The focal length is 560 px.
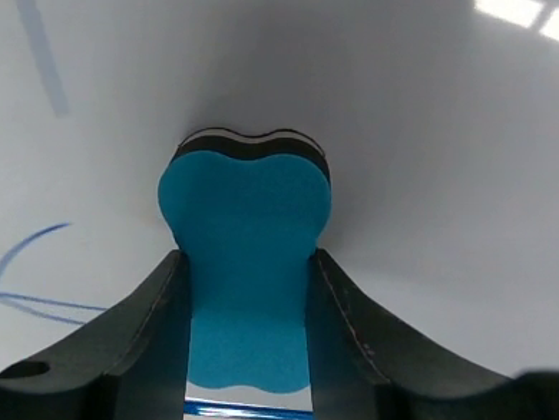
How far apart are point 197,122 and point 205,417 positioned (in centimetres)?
11.1

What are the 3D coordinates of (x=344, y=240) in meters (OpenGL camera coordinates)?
(0.018, -0.008, -0.157)

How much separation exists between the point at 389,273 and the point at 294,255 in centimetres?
3.8

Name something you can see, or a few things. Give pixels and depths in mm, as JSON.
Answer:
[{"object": "blue eraser", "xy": [242, 258], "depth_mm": 133}]

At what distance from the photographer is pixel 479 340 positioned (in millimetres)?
165

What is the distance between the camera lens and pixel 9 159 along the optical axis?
165mm

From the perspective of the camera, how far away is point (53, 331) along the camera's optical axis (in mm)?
194

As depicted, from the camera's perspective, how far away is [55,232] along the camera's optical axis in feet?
0.57

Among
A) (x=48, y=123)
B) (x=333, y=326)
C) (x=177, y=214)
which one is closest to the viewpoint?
(x=333, y=326)

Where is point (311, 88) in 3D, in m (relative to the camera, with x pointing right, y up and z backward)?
(0.008, 0.030, -0.138)

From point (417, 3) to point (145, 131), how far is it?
77mm

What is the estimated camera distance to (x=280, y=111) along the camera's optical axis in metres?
0.14

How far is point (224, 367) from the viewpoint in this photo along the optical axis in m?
0.15

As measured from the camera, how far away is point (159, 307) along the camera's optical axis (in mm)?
102

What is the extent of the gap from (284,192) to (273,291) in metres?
0.03

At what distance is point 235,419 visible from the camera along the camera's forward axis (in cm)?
19.7

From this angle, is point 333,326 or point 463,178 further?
point 463,178

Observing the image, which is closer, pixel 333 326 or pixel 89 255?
pixel 333 326
